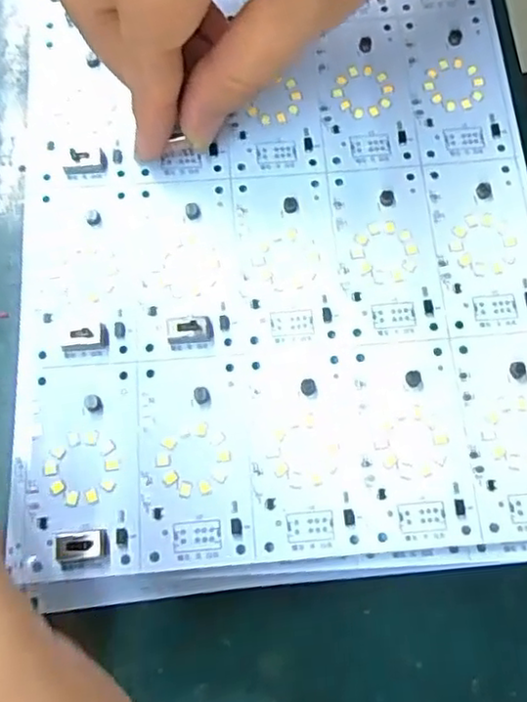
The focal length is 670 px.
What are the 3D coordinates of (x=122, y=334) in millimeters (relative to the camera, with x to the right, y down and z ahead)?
(-43, -5, 207)

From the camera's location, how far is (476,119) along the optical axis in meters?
0.222

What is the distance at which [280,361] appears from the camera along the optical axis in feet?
0.674

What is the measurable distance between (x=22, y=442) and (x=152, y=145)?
98 mm

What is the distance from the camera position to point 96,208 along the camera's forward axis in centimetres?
21.5

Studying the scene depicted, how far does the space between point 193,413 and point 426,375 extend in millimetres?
72

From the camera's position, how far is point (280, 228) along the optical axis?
21.6 centimetres

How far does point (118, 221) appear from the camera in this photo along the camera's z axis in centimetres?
21.5

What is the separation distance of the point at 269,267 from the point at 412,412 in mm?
63

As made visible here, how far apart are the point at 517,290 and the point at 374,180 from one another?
2.29 inches

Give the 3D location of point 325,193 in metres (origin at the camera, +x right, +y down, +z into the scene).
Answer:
(0.020, -0.052, 0.218)

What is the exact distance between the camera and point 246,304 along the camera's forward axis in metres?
0.210

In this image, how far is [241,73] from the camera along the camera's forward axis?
19.1 cm

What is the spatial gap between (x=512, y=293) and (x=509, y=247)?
0.051 ft

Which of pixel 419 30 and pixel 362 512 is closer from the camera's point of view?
pixel 362 512

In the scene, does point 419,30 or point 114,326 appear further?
point 419,30

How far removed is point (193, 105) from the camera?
7.79 inches

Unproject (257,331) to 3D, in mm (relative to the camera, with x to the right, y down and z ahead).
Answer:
(-2, -6, 208)

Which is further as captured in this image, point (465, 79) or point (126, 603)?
point (465, 79)

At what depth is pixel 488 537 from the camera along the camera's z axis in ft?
0.635

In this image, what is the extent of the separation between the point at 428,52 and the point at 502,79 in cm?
2.7
